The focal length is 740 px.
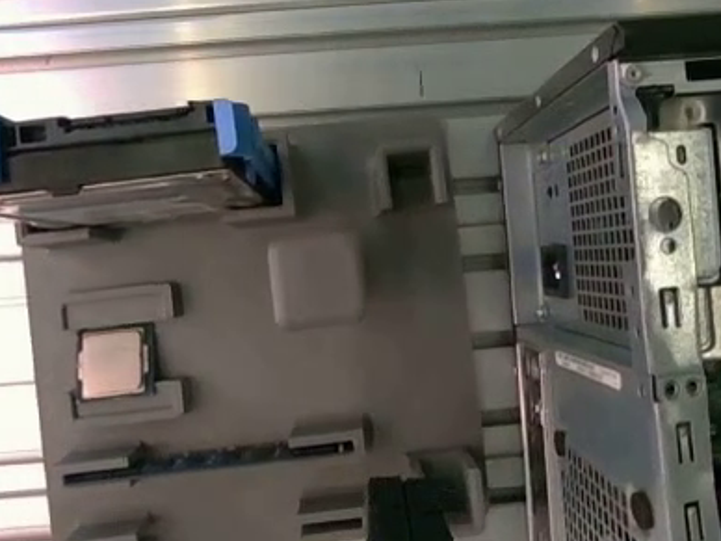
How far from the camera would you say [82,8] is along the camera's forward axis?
373 mm

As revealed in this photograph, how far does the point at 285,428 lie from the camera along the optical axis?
370mm

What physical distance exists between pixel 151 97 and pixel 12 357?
0.150 m

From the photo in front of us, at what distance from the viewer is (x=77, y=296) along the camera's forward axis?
35.8 centimetres

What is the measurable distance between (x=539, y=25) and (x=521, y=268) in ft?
0.421

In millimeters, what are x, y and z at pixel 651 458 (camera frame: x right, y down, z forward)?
(83, 54, 213)

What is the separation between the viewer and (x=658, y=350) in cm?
20.9

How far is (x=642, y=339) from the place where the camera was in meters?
0.211

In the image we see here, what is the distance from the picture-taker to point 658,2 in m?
0.380

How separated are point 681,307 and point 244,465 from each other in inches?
8.58

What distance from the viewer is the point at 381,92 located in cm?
37.6

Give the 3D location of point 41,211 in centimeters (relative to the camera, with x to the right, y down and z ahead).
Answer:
(-11.5, -2.2, 26.4)

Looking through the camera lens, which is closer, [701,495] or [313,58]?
[701,495]

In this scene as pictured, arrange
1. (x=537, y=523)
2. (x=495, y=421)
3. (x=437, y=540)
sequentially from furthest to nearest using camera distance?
(x=495, y=421)
(x=537, y=523)
(x=437, y=540)

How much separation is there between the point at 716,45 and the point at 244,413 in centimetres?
26.4

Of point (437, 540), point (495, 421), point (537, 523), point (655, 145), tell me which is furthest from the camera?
point (495, 421)

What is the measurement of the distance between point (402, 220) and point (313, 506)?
145 millimetres

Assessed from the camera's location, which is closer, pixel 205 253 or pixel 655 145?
pixel 655 145

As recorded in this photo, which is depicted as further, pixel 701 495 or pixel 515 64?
pixel 515 64

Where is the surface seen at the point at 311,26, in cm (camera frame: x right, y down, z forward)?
(-2.5, -12.6, 37.5)

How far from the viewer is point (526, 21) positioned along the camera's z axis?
37.8cm

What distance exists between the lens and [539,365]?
0.327m

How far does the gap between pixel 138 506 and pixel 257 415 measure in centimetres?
7.4
